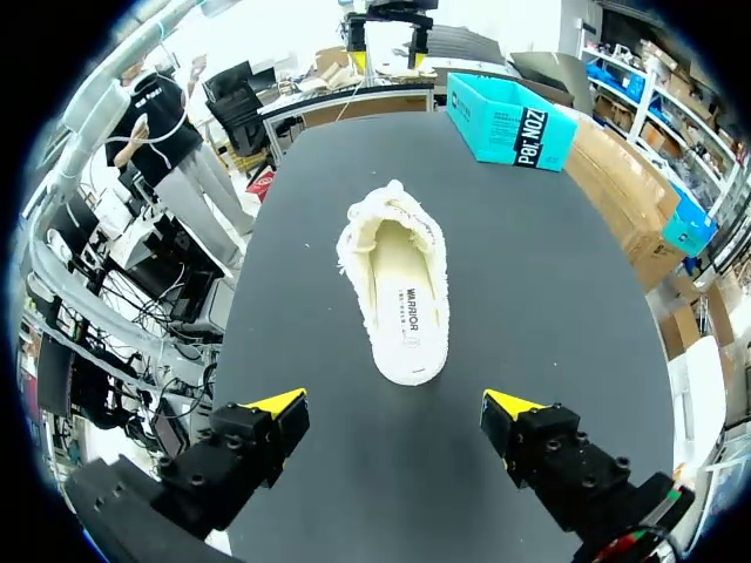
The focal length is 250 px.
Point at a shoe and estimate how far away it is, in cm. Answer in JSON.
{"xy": [399, 287], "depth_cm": 28.0}
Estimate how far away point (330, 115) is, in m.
1.13
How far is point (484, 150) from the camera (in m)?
0.41
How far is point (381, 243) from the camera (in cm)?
29.7
